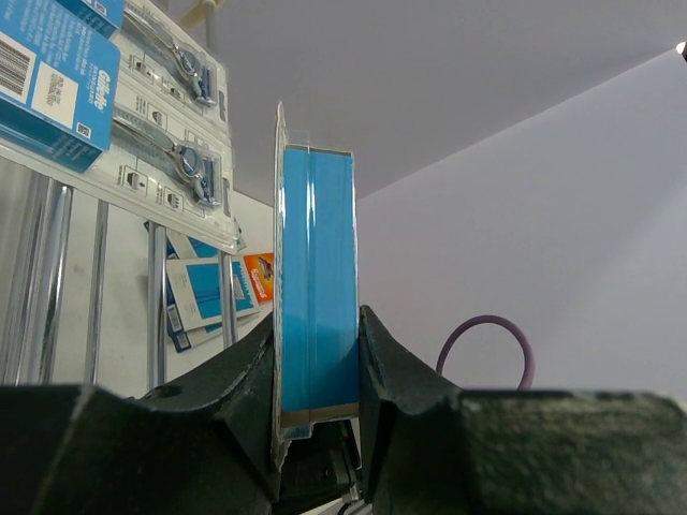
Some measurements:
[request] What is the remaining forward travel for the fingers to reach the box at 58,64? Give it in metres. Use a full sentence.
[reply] Counting only the direction the gripper points, the box at 58,64 is ahead of the jaw tips by 0.121 metres.
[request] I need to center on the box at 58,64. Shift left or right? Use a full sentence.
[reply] To center on the box at 58,64, the arm must translate left.
